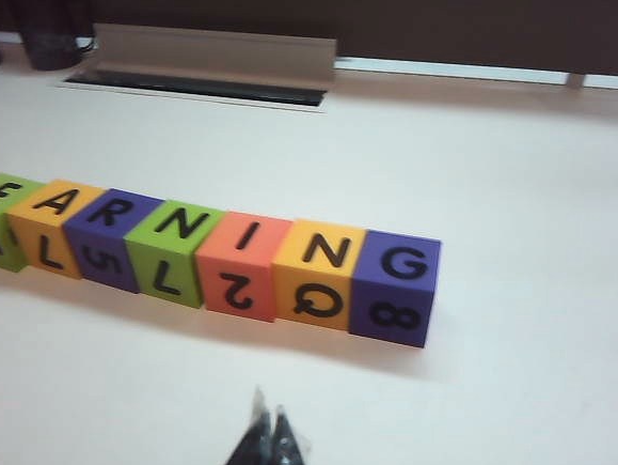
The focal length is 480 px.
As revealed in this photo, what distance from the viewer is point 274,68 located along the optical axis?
69.3cm

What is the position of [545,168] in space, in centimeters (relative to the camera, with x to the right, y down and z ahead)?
(23.8, -6.4, 48.6)

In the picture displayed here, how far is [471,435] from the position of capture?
26.2cm

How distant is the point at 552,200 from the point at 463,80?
0.29 m

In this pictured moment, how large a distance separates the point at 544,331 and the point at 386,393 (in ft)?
0.39

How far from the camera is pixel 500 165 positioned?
19.33 inches

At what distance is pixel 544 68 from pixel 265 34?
0.37 meters

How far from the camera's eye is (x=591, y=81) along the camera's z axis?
2.131 ft

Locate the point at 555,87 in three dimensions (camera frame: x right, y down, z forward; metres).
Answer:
(0.330, -0.194, 0.650)

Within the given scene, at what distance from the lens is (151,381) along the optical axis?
294mm

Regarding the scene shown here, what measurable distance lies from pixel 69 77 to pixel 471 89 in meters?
0.56

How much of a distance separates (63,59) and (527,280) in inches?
27.95

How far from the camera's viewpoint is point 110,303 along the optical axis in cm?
34.8

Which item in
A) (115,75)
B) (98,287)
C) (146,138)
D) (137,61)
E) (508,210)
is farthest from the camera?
(137,61)

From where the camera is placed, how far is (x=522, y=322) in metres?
0.33

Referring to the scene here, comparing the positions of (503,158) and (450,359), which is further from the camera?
(503,158)

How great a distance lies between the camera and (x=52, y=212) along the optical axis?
1.149 feet

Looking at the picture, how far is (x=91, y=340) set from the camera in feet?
1.05

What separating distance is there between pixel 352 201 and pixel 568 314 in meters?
0.20

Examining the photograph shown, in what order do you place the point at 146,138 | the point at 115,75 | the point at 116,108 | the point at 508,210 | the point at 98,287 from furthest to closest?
1. the point at 115,75
2. the point at 116,108
3. the point at 146,138
4. the point at 508,210
5. the point at 98,287

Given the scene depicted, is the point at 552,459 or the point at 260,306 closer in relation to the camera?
the point at 552,459

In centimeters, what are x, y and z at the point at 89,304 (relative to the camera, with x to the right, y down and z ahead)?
(-15.6, 5.1, 34.7)
